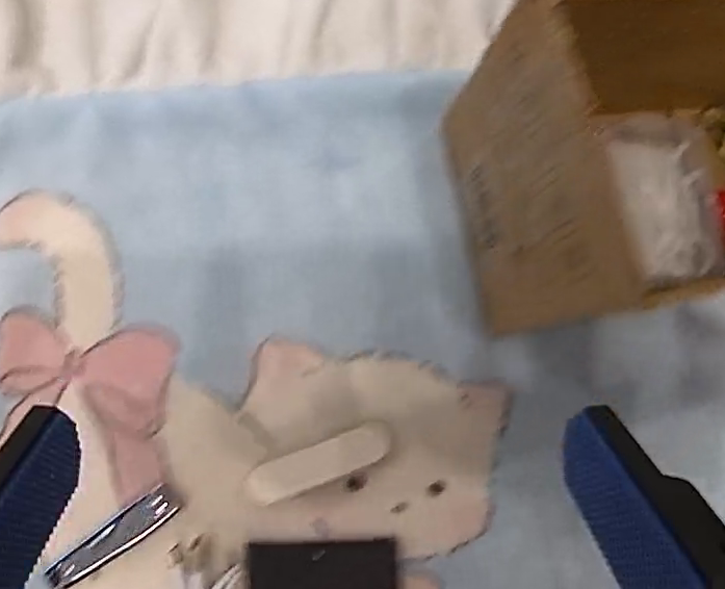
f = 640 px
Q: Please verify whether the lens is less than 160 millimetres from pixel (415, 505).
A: Nope
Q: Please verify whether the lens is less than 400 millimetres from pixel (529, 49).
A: Yep
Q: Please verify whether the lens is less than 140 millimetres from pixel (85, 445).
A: Nope
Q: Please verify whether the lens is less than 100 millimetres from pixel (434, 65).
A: Nope
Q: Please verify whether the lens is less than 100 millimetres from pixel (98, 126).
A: Nope
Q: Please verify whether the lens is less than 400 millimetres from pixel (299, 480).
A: Yep
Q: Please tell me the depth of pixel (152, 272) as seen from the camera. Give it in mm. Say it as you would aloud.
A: Two hundred seventy-eight millimetres
